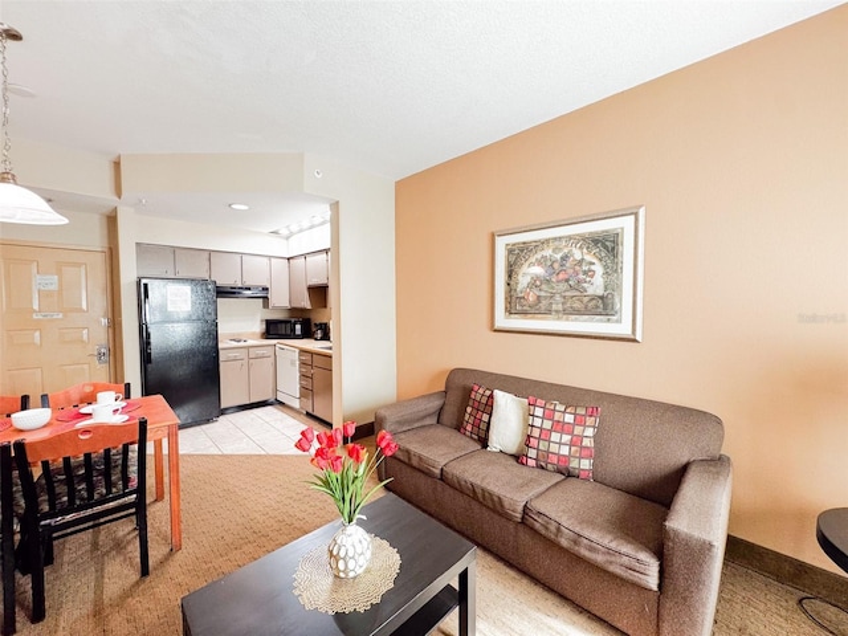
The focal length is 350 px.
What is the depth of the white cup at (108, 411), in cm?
191.7
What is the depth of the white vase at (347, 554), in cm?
122.9
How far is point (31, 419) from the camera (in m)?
1.768
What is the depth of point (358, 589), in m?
1.208
